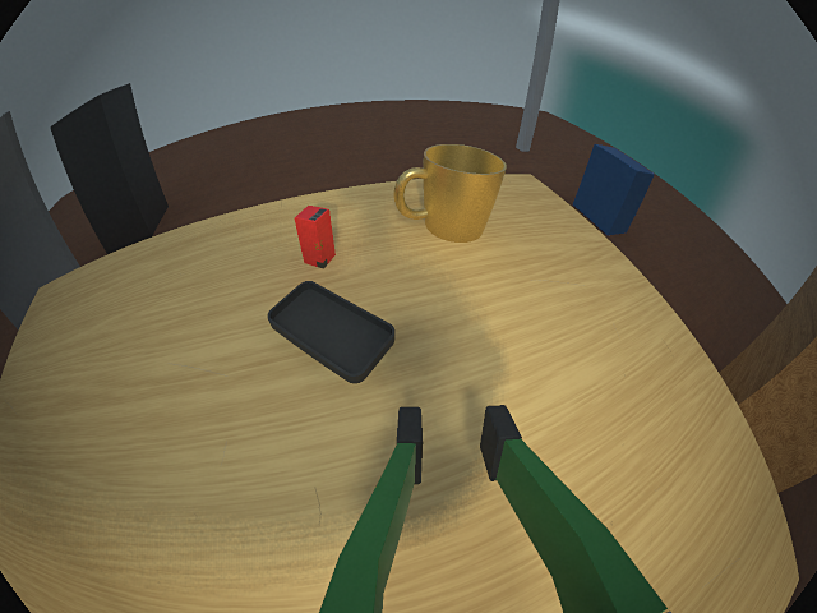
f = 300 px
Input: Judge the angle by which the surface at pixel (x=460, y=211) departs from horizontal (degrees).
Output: 84
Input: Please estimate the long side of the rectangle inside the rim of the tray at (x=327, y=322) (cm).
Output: 8.9
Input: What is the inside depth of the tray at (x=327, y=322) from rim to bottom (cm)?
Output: 0.8
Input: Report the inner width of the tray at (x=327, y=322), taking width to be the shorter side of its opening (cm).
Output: 4.7
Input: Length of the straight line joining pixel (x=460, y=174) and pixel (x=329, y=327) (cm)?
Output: 16.6
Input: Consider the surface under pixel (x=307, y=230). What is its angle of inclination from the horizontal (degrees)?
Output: 90
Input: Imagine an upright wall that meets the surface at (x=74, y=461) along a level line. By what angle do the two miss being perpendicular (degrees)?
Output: 0
